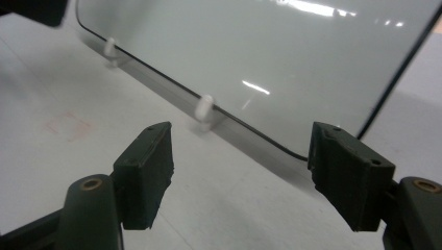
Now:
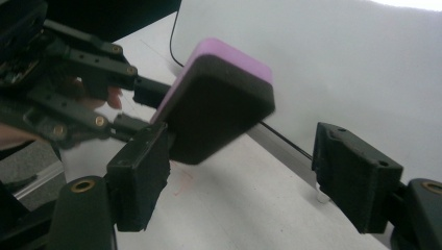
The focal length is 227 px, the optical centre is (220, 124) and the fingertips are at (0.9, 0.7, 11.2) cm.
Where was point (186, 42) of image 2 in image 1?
[94, 6]
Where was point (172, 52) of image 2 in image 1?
[79, 18]
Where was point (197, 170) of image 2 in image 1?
[95, 119]
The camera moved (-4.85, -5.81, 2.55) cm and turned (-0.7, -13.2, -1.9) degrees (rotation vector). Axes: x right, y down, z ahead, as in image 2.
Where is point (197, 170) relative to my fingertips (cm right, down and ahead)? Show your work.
In image 1: (95, 119)
Lens distortion: small
Without the rotation = (95, 119) rotated by (0.7, 13.2, 1.9) degrees = (157, 114)
Parallax in y = 114 - 170 = -56 px
Pixels from centre = 114 - 124 = -10 px
Depth = (focal length × move down - pixels from centre × move ahead) / parallax = (227 × (-5.81) - (-10) × 2.55) / (-56) = (-1318.87 - (-25.5)) / (-56) = -1293.37 / (-56) = 23.1 cm
Right of the camera = (x - centre x) × depth / focal length = (197 - 220) × 23.1 / 227 = -2.3 cm
Down from the camera = (y - centre y) × depth / focal length = (170 - 124) × 23.1 / 227 = 4.7 cm
From the fingertips = (right, down, depth) - fingertips = (-2.3, 4.7, 23.1) - (0.9, 0.7, 11.2) = (-3.2, 4.0, 11.9) cm
Would closing now pinch that exact spot? no
